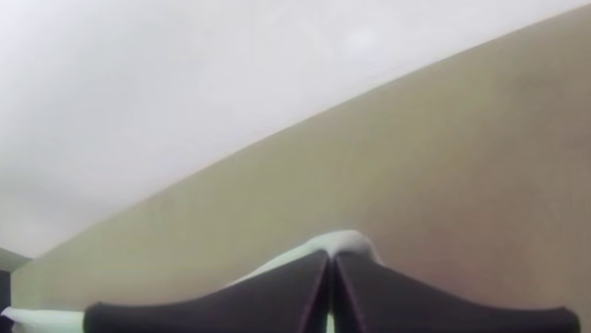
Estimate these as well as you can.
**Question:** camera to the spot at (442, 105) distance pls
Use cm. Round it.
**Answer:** 20cm

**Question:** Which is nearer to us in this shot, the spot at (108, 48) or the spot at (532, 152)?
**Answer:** the spot at (532, 152)

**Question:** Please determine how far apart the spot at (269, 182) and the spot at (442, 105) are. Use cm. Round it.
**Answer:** 13cm

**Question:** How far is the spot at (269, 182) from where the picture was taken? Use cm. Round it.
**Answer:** 25cm

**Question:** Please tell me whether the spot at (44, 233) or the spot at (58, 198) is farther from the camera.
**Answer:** the spot at (44, 233)

